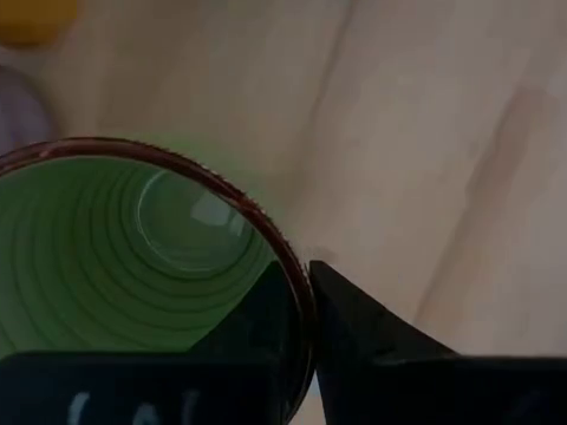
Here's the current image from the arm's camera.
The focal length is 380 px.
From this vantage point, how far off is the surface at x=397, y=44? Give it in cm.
22
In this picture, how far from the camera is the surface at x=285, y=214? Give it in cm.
23
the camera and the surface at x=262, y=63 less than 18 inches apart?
Yes.
